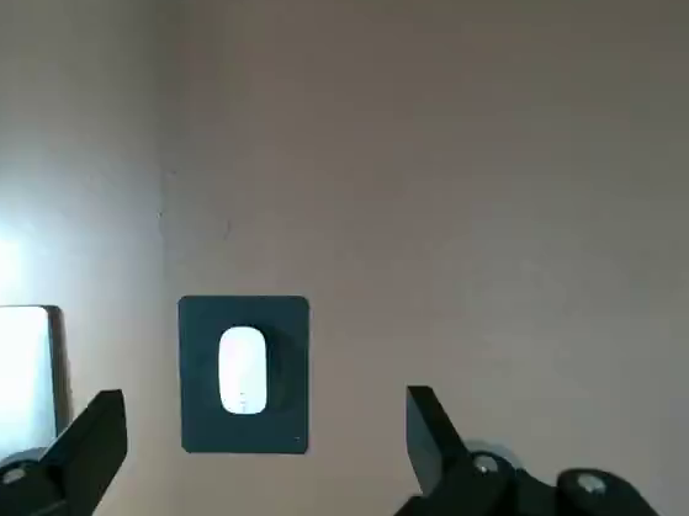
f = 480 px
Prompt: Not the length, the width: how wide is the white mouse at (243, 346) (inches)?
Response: roughly 2.3 in

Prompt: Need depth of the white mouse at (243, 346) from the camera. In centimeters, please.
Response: roughly 57.9 cm

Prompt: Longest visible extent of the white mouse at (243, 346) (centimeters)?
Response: roughly 11.0 cm

